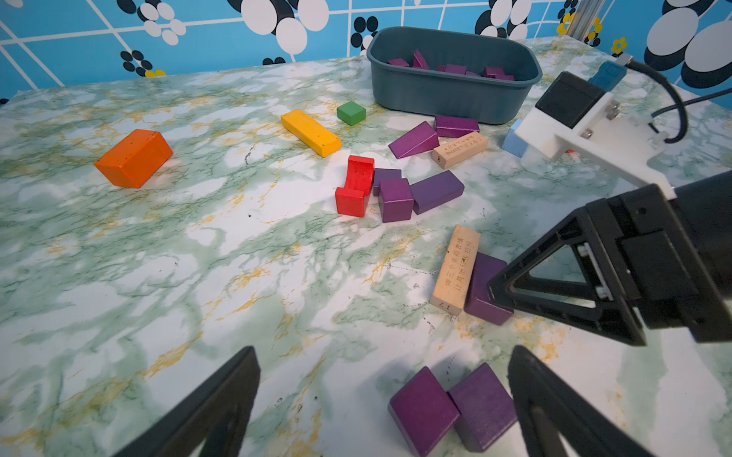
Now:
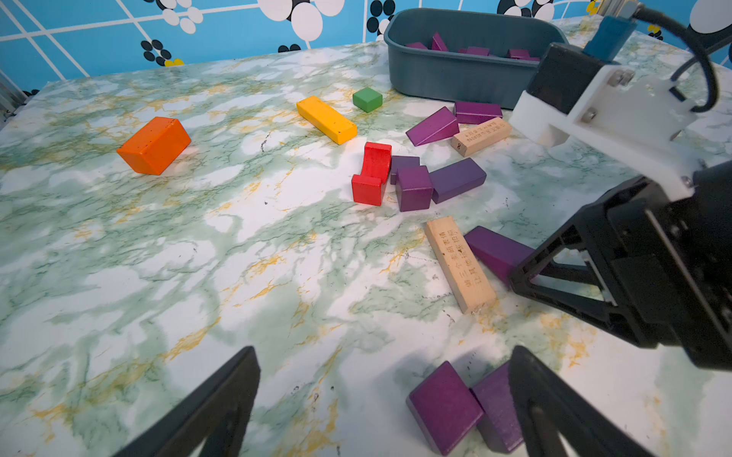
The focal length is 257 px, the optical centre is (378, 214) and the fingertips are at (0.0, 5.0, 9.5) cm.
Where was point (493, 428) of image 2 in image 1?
[469, 429]
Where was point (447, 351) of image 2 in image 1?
[427, 357]
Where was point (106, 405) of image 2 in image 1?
[80, 426]
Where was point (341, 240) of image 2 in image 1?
[325, 252]
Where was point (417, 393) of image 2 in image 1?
[397, 399]
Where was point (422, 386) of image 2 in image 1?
[402, 392]
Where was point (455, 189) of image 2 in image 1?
[435, 201]
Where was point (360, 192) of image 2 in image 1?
[343, 204]
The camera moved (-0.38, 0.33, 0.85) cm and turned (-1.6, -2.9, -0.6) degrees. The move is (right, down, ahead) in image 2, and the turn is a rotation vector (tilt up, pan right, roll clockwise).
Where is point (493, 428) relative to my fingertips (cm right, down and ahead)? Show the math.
Same point in image 1: (469, 429)
Lens distortion: small
Without the rotation = (469, 429) rotated by (1.6, 2.9, 0.6) degrees = (479, 422)
Shift in x = 479 - 493 = -14 px
Pixels from centre = 479 - 378 = 101 px
Depth = (focal length · move right - pixels from centre · move ahead) / shift = (257 · (-0.38) - 101 · 0.85) / (-14) = (-97.66 - 85.85) / (-14) = -183.51 / (-14) = 13.1 cm
Right of the camera ≈ 5.9 cm
Down from the camera ≈ 10.3 cm
From the fingertips = (right, down, depth) - fingertips = (5.9, 10.3, 13.1) - (0.0, 5.0, 9.5) = (5.9, 5.3, 3.6) cm
Would closing now pinch that exact spot? no
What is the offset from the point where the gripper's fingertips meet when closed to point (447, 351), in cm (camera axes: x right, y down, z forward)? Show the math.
Same point in image 1: (427, 357)
Lens distortion: small
Without the rotation = (427, 357) rotated by (1.6, 2.9, 0.6) degrees = (438, 350)
Shift in x = 438 - 447 = -9 px, too small to triangulate
Depth by eye ≈ 18.1 cm
Right of the camera ≈ 4.9 cm
Down from the camera ≈ 9.1 cm
From the fingertips = (right, down, depth) - fingertips = (4.9, 9.1, 18.1) - (0.0, 5.0, 9.5) = (4.9, 4.1, 8.6) cm
Would closing now pinch that exact spot? no
